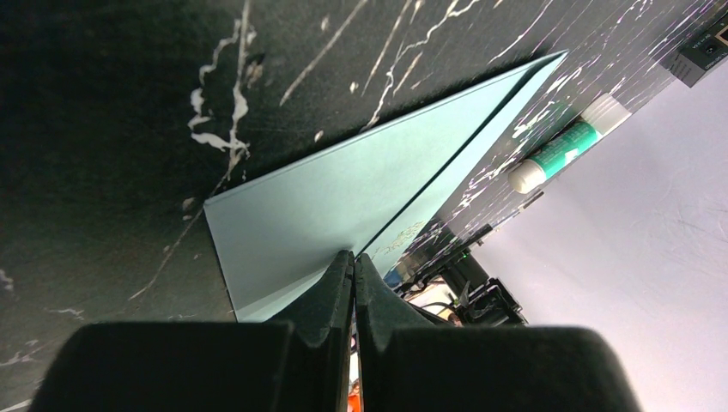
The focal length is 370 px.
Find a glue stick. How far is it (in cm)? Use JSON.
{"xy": [605, 113], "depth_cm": 23.2}
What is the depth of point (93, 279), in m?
0.061
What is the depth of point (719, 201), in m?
0.556
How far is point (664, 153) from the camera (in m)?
0.582
